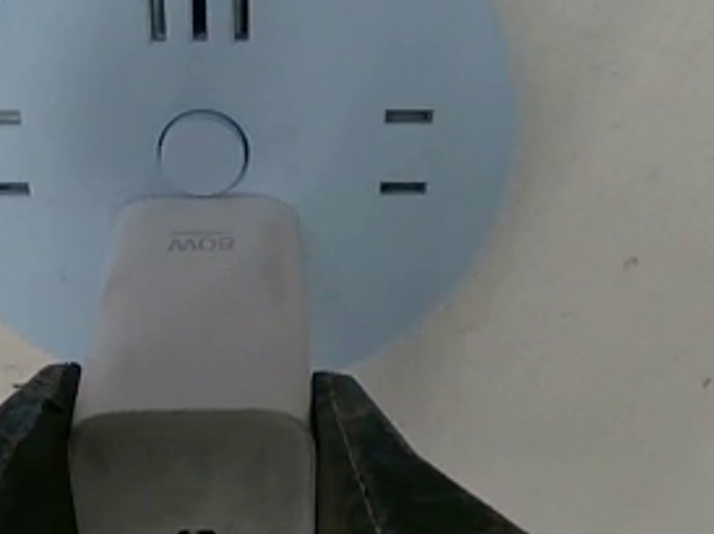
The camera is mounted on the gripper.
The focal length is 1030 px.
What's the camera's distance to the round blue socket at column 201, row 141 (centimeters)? About 16.1 centimeters
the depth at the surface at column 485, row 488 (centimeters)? About 24.6 centimeters
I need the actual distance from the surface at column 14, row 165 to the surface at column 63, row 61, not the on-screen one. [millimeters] About 20 millimeters
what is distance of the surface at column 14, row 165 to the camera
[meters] About 0.161 meters
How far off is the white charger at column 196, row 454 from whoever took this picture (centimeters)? About 12.7 centimeters
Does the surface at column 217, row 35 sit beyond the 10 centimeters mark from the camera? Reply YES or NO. YES
